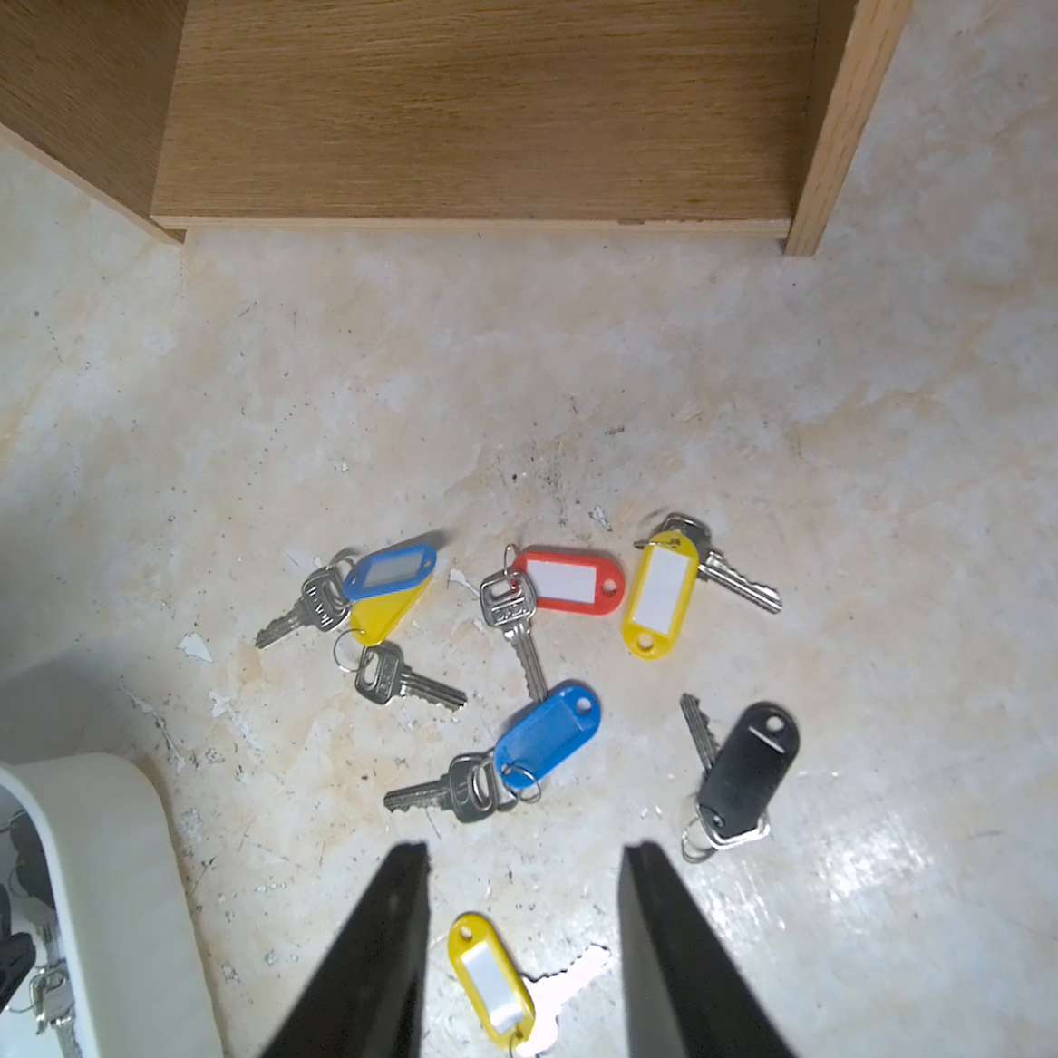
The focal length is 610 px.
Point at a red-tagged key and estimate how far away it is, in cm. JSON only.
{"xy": [578, 579], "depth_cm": 25.3}
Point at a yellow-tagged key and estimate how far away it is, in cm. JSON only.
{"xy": [481, 961], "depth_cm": 25.0}
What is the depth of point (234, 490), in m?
0.306
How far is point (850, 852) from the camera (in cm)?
22.1
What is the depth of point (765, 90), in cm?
23.2
